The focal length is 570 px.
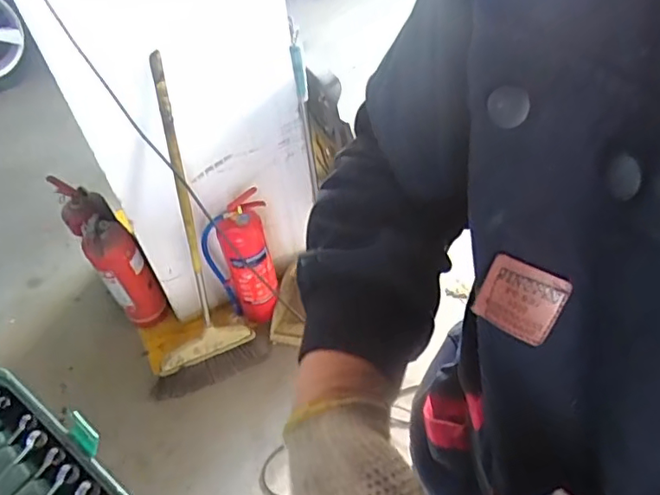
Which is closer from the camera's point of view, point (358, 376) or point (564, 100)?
point (564, 100)

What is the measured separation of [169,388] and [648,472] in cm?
152.6

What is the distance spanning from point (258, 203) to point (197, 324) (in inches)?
20.57

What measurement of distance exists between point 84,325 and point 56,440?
1.359 m

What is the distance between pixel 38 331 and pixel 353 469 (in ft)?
5.879

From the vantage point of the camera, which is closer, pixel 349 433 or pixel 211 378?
pixel 349 433

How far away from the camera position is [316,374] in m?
0.337

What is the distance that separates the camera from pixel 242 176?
1534 mm

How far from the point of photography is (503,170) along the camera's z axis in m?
0.250

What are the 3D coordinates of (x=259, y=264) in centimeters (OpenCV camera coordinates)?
(-20.0, 4.8, 163.1)

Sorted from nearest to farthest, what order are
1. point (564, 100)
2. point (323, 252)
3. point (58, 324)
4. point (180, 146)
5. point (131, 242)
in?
point (564, 100)
point (323, 252)
point (180, 146)
point (131, 242)
point (58, 324)

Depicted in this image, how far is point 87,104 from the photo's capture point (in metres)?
1.058

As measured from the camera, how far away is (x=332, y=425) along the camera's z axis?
0.305 meters

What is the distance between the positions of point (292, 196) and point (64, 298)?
89.1 cm

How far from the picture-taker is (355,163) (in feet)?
1.399

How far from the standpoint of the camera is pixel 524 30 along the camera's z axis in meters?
0.232

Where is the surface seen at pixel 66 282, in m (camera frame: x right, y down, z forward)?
(-0.920, 0.122, 1.991)

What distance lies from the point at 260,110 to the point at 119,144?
1.252 feet

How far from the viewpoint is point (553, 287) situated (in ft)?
0.844

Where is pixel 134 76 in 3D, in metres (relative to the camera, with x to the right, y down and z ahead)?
(-0.393, -0.344, 1.149)

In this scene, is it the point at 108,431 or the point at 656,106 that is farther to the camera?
the point at 108,431

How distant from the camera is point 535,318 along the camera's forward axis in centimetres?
26.4

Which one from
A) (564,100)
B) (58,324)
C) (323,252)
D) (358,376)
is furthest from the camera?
(58,324)
